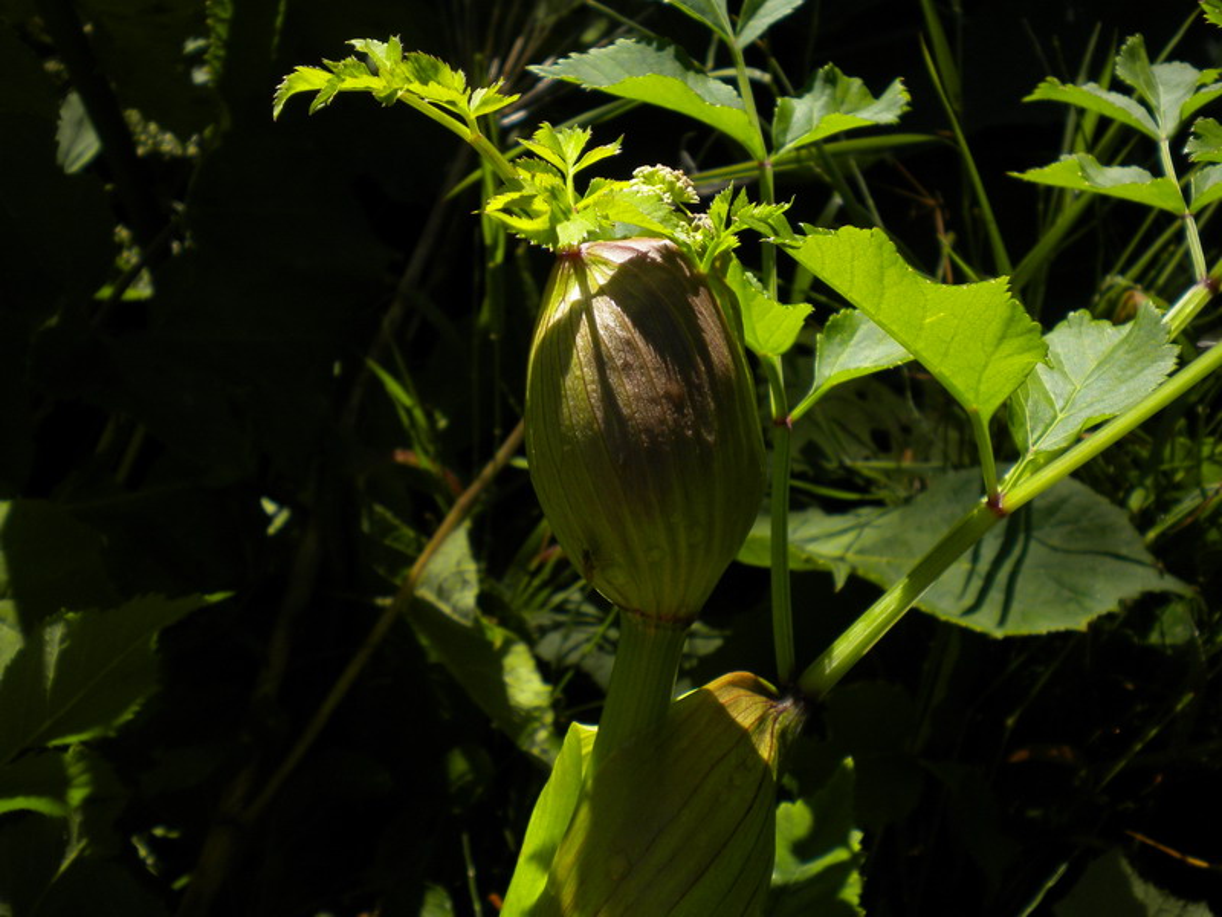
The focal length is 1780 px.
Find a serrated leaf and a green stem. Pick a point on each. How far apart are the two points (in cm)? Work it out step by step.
Serrated leaf: at (1002, 567), depth: about 51.3 cm
Green stem: at (779, 524), depth: about 37.8 cm
Offset across the image: about 7.9 cm
Depth offset = 51.3 - 37.8 = 13.5 cm
Straight-line distance = sqrt(offset across the image^2 + depth offset^2) = sqrt(7.9^2 + 13.5^2) = 15.6 cm
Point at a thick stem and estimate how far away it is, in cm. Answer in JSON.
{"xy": [639, 680], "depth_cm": 37.1}
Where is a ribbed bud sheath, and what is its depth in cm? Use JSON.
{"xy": [642, 425], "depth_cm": 34.5}
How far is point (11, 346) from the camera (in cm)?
56.2
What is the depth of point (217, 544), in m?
0.580
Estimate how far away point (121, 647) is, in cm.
45.5
